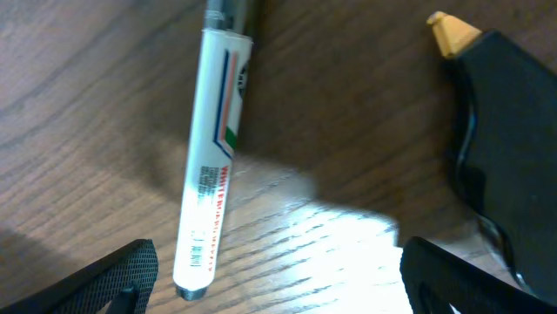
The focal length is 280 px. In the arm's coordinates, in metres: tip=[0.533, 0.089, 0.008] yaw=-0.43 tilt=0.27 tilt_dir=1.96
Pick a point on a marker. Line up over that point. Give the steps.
Marker: at (227, 42)
Where the gripper would land: (283, 235)
Gap right in the picture: about -0.015 m
Gap up in the picture: about 0.069 m
Picture right, in the arm's axes = (cos(yaw), sin(yaw)) = (cos(-0.43), sin(-0.43)) = (0.909, -0.417)
Picture up, in the arm's axes = (-sin(yaw), cos(yaw)) = (0.417, 0.909)
Move = gap right * picture right + gap up * picture up = -0.015 * (0.909, -0.417) + 0.069 * (0.417, 0.909) = (0.015, 0.069) m
Goal = tip + move = (0.533, 0.089) + (0.015, 0.069) = (0.548, 0.158) m
Distance to move = sqrt(0.015^2 + 0.069^2) = 0.071 m
Lined up before moving (within 0.02 m)? 0.071 >= 0.02, so no
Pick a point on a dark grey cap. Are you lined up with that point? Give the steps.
Dark grey cap: at (190, 296)
Where the gripper would land: (283, 235)
Gap right in the picture: about -0.034 m
Gap up in the picture: about -0.023 m
Picture right, in the arm's axes = (cos(yaw), sin(yaw)) = (cos(-0.43), sin(-0.43)) = (0.909, -0.417)
Picture up, in the arm's axes = (-sin(yaw), cos(yaw)) = (0.417, 0.909)
Move = gap right * picture right + gap up * picture up = -0.034 * (0.909, -0.417) + (-0.023) * (0.417, 0.909) = (-0.040, -0.007) m
Goal = tip + move = (0.533, 0.089) + (-0.040, -0.007) = (0.493, 0.082) m
Distance to move = sqrt((-0.040)^2 + (-0.007)^2) = 0.041 m
Lined up (within 0.02 m)? 0.041 >= 0.02, so no
